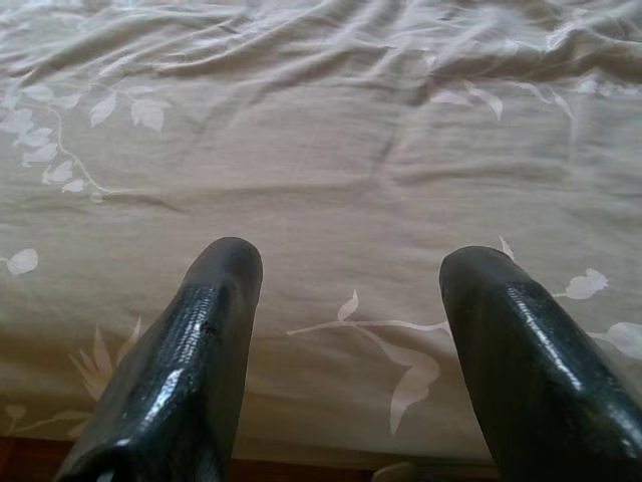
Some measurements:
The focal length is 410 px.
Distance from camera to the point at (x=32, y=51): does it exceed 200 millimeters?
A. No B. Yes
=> B. Yes
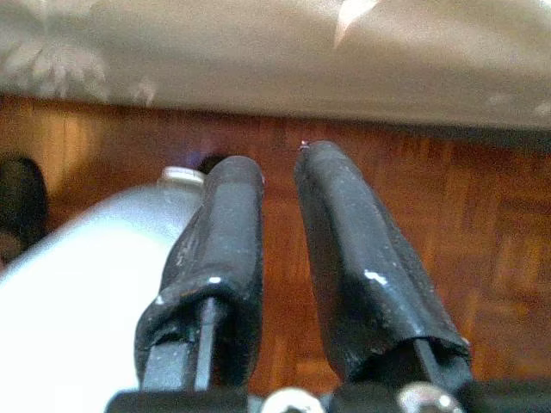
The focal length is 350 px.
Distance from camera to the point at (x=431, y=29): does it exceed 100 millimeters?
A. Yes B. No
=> A. Yes
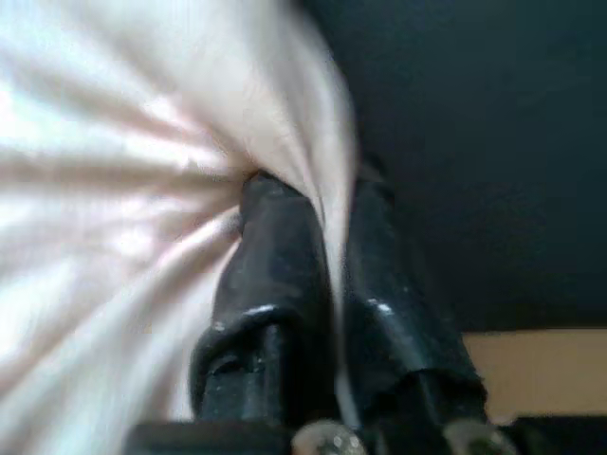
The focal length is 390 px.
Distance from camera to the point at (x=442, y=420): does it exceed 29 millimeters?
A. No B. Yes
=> B. Yes
